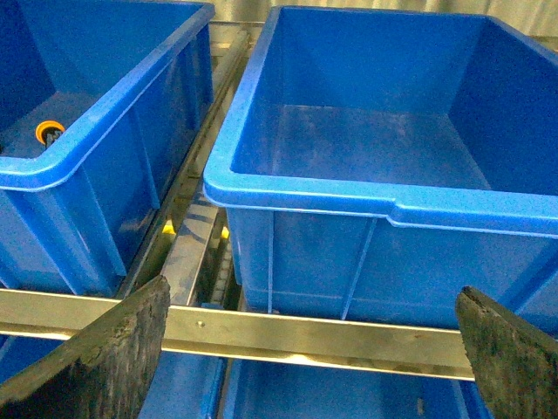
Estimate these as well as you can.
From the camera, how far is the rails located at 288,327 in mm? Roughly is fine. Reply in plain English.
Its depth is about 300 millimetres.
What's the camera depth reading for the spot at pixel 315,101 in mm? Roughly is fine. Reply in plain English.
Roughly 667 millimetres from the viewpoint.
How much more depth does the spot at pixel 429,173 have than the spot at pixel 108,212 in mm? Roughly is fine. Reply in plain English.
The spot at pixel 429,173 is farther by 220 millimetres.
Does the spot at pixel 468,214 appear closer to the camera than the spot at pixel 62,220 in this picture? Answer yes or no.
yes
What is the distance between the camera and the spot at pixel 98,406 in mm? Roughly is fine. Reply in plain English.
About 68 millimetres from the camera.
